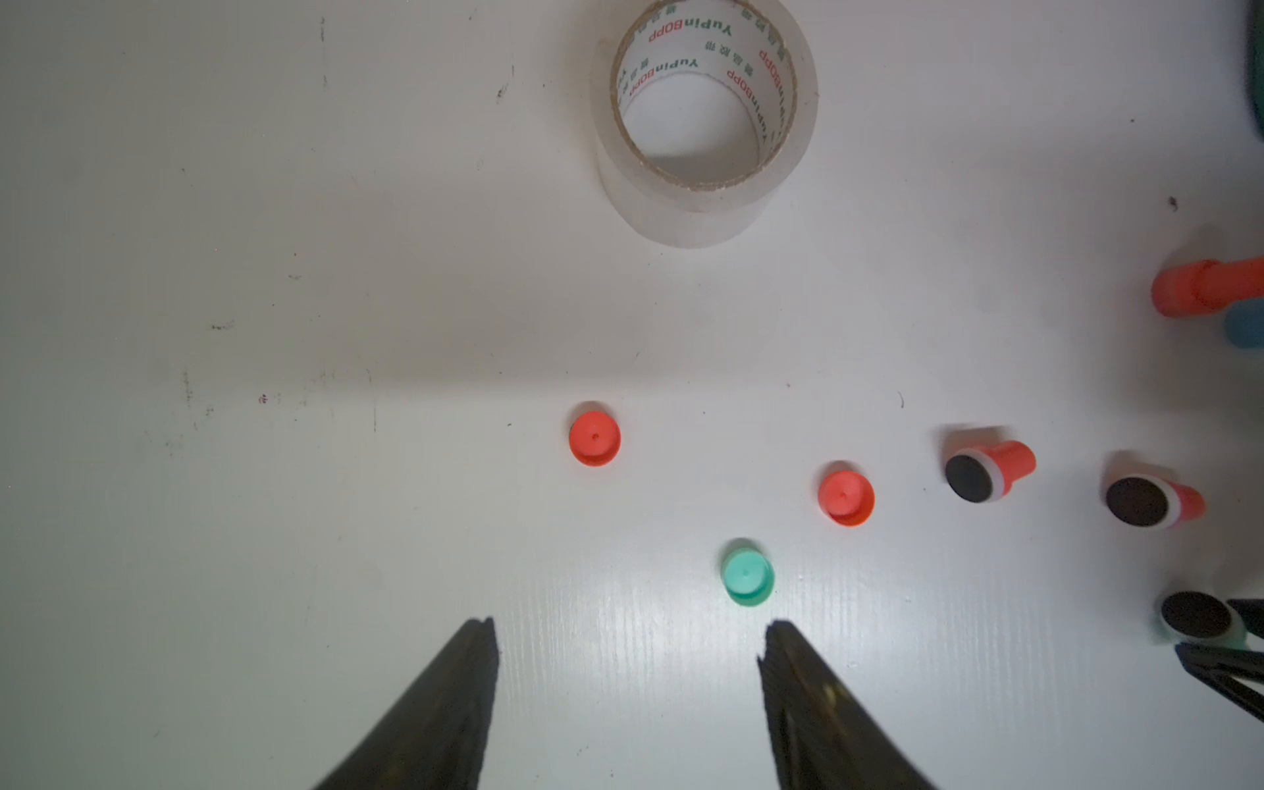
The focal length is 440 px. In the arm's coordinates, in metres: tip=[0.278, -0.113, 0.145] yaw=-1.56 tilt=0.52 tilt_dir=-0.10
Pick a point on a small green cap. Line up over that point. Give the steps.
Small green cap: pixel (748, 569)
Where the gripper would land: (614, 510)
Gap right in the image ≈ 0.070 m
Gap up in the image ≈ -0.029 m
Image right, in the arm's axes = (cos(yaw), sin(yaw)) = (cos(-1.56), sin(-1.56)) = (0.011, -1.000)
Image up, in the arm's axes = (-sin(yaw), cos(yaw)) = (1.000, 0.011)
Move = gap right × image right + gap up × image up = 0.070 × (0.011, -1.000) + (-0.029) × (1.000, 0.011) = (-0.028, -0.070) m
New position = tip + move = (0.278, -0.113) + (-0.028, -0.070) = (0.250, -0.183) m
Length of the move = √((-0.028)² + (-0.070)²) = 0.075 m
Lined up already (within 0.02 m)? 0.075 ≥ 0.02, so no
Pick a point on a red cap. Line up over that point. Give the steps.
Red cap: pixel (594, 432)
Where the gripper would land: (614, 510)
Gap right in the image ≈ -0.010 m
Gap up in the image ≈ 0.038 m
Image right, in the arm's axes = (cos(yaw), sin(yaw)) = (cos(-1.56), sin(-1.56)) = (0.011, -1.000)
Image up, in the arm's axes = (-sin(yaw), cos(yaw)) = (1.000, 0.011)
Move = gap right × image right + gap up × image up = -0.010 × (0.011, -1.000) + 0.038 × (1.000, 0.011) = (0.038, 0.010) m
New position = tip + move = (0.278, -0.113) + (0.038, 0.010) = (0.316, -0.103) m
Length of the move = √(0.038² + 0.010²) = 0.039 m
Lined up already (within 0.02 m)? 0.039 ≥ 0.02, so no
